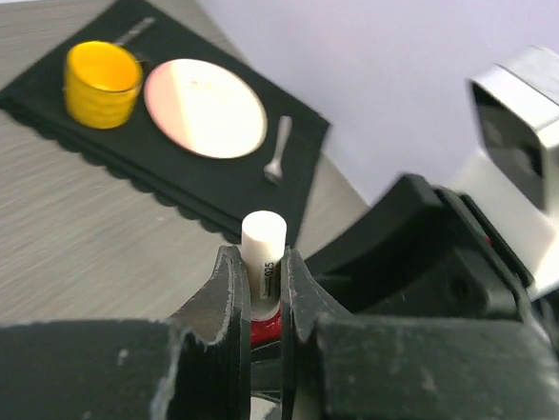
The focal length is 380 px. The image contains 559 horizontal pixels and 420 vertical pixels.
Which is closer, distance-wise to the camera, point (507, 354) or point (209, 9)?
point (507, 354)

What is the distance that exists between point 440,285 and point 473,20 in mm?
577

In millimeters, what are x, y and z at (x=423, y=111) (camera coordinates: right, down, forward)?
(253, -173, 661)

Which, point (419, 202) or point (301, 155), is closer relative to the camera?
point (419, 202)

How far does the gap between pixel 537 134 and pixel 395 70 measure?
60.7 cm

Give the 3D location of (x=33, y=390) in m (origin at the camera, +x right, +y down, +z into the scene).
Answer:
(-0.020, 0.015, 0.030)

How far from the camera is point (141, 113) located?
0.571m

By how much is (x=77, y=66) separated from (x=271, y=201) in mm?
335

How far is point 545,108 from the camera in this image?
0.356 ft

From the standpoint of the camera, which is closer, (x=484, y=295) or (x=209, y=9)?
(x=484, y=295)

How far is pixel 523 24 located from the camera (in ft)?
1.716

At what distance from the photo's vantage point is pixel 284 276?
112 millimetres

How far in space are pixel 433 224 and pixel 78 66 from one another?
0.503 meters

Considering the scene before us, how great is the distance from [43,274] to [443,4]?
66.4 centimetres

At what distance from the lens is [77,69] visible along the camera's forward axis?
483mm

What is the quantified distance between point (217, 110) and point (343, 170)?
0.281m

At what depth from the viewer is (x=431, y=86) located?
0.633 m

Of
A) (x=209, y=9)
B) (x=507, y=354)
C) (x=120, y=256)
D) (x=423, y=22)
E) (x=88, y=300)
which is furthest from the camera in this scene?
(x=209, y=9)

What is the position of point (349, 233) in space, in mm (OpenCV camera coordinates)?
(31, 11, 169)

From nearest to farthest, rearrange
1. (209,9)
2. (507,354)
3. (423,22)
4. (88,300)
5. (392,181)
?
(507,354) → (88,300) → (423,22) → (392,181) → (209,9)

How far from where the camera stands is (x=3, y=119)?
473mm

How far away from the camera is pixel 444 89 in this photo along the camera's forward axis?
2.044ft

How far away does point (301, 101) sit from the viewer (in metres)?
0.774
